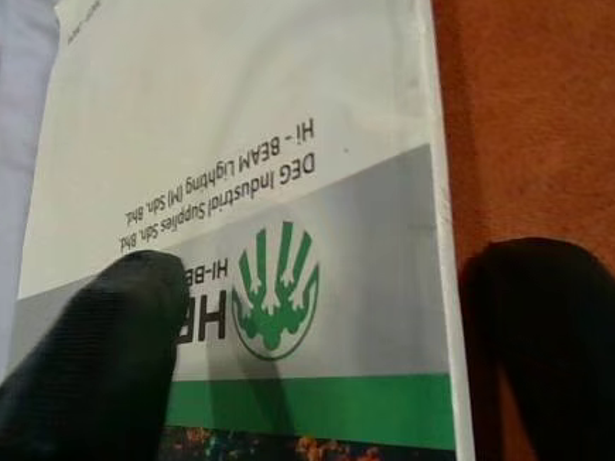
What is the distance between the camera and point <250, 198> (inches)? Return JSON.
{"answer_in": 4.8}
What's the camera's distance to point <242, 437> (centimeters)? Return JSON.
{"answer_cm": 10.9}
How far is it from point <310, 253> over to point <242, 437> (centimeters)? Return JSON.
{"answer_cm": 3.8}
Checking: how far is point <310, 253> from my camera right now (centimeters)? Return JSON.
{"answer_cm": 10.6}
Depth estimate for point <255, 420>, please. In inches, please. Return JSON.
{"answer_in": 4.2}
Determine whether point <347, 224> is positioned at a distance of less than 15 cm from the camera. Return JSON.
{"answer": true}
